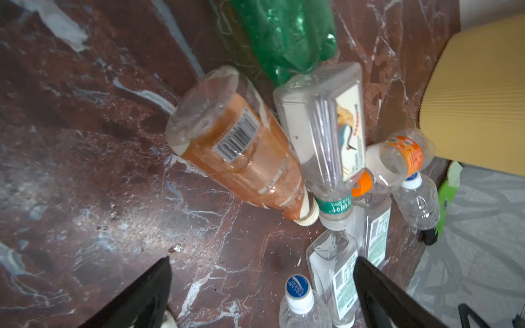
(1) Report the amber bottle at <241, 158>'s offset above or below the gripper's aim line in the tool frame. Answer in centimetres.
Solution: 4.5 cm up.
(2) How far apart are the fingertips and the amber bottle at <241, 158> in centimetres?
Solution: Approx. 5.4 cm.
